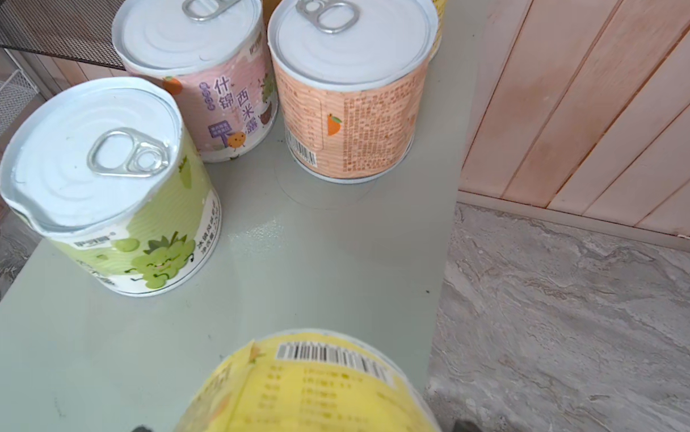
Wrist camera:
**Question:** distance between the orange can located at <350, 90> and point <645, 67> (centimetres)?
**Answer:** That's roughly 44 cm.

**Question:** The green-labelled can located at <112, 184> or the orange can located at <350, 90>: which one is nearer the camera?
**Answer:** Pretty sure it's the green-labelled can.

**Question:** Compute the depth of point <645, 67> in camera coordinates. (Unit: centimetres)
**Answer:** The camera is 45 cm from point <645, 67>.

**Question:** What's the depth to point <601, 196> (centimetres)?
**Answer:** Depth: 61 cm.

**Question:** Could you estimate how far point <274, 243> is from the camera (centimetres)?
**Answer:** It's roughly 19 cm from the lens.

**Question:** does the camera sit more than 30 cm from point <383, 2>
Return a boolean.
**Answer:** False

**Question:** Work out how far point <384, 116> is from the camera's viewpoint. (Unit: centimetres)
**Answer:** Maybe 18 cm.

